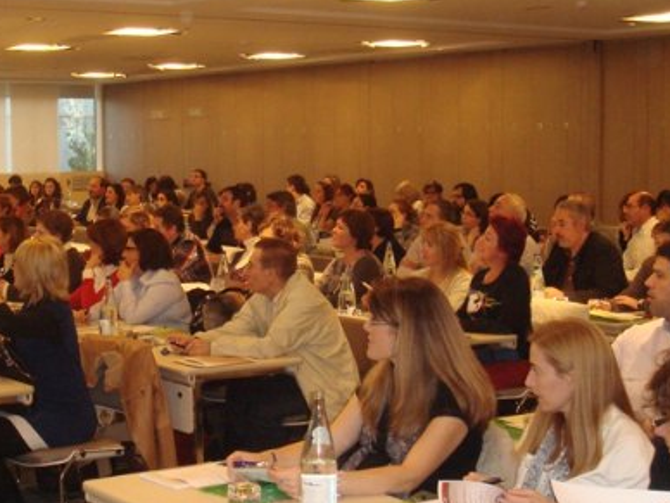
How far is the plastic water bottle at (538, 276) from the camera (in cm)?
934.4
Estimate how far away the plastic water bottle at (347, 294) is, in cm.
888.3
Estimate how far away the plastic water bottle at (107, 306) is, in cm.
762.5
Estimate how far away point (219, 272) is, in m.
9.930
